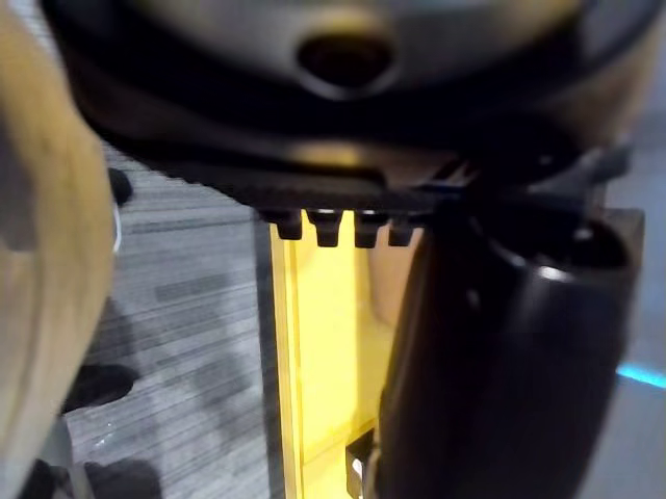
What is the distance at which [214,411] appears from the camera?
75.2cm

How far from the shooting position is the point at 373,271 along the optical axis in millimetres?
644

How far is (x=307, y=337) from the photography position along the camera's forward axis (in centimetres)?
59.3

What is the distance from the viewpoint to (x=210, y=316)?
2.303 ft

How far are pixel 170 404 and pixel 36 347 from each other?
26.25 inches

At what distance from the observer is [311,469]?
679 mm

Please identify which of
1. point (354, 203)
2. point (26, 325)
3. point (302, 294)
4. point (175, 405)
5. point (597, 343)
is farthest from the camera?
point (175, 405)

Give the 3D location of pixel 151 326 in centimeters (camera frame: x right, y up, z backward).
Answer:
(-39.2, -12.0, -62.6)

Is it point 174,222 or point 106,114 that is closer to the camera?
point 106,114

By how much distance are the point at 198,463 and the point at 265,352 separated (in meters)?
0.291

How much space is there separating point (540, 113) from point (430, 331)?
0.038 meters

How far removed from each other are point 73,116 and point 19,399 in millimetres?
129

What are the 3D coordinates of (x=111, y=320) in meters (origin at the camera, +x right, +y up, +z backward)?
(-0.436, -0.100, -0.579)

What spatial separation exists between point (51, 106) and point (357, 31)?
179 millimetres

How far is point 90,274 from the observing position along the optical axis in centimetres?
14.5

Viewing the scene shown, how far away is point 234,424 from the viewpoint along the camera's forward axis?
794 millimetres

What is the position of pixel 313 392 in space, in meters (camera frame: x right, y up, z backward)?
(-0.068, -0.255, -0.633)

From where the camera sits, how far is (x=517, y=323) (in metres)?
0.046

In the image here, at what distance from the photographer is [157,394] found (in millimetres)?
657

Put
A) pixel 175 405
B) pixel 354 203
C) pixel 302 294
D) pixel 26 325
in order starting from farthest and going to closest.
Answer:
pixel 175 405 > pixel 302 294 > pixel 26 325 > pixel 354 203

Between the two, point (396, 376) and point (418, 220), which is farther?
point (418, 220)

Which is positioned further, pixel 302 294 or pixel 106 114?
pixel 302 294

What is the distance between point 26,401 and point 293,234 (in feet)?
0.421
